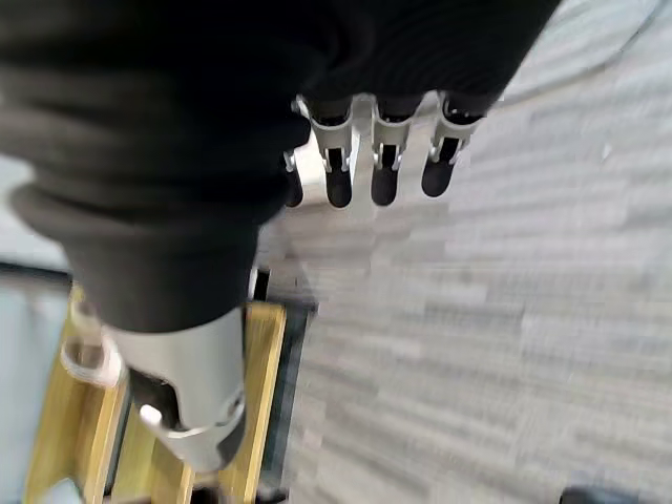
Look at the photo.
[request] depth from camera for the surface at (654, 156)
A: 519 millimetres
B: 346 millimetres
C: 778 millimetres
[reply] A: 519 millimetres
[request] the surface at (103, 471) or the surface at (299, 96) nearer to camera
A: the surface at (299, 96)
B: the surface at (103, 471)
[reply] A: the surface at (299, 96)
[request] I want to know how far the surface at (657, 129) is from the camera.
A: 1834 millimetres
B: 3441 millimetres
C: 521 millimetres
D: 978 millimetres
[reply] C: 521 millimetres
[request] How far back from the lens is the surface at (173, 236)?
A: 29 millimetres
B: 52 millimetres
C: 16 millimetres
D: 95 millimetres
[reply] B: 52 millimetres
